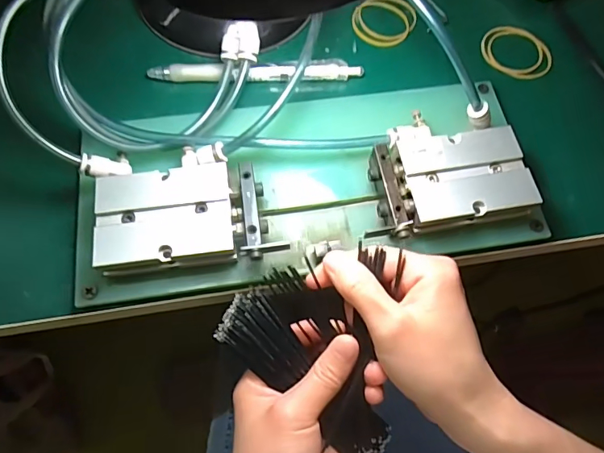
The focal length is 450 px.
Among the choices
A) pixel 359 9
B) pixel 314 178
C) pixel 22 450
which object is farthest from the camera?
pixel 22 450

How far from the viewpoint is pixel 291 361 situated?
25.0cm

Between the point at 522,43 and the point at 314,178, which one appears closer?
the point at 314,178

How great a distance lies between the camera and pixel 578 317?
32.60 inches

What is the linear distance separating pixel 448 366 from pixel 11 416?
781 mm

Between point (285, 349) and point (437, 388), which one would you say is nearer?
point (437, 388)

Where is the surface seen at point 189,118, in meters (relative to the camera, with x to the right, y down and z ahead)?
(-0.071, -0.069, 0.284)

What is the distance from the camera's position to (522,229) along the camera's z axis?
27.1 cm

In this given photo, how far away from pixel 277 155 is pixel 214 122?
0.153 ft

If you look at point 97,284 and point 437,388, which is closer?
point 437,388

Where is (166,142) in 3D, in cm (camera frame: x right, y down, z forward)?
(-8.1, -5.1, 27.1)

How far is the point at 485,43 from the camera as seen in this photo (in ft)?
1.11

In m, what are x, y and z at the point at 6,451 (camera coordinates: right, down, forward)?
(-0.460, 0.351, 0.707)

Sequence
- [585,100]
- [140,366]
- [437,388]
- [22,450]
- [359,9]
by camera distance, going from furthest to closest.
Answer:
[140,366] > [22,450] > [359,9] > [585,100] > [437,388]

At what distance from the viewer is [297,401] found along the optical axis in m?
0.23

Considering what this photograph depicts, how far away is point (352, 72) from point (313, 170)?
0.09m

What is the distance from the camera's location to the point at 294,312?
25.8cm

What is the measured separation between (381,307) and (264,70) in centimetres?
18.7

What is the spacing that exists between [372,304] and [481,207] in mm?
91

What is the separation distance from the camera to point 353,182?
283 millimetres

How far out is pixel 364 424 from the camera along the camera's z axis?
0.24m

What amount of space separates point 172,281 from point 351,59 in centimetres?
20.6

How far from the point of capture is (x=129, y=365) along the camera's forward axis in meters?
1.00
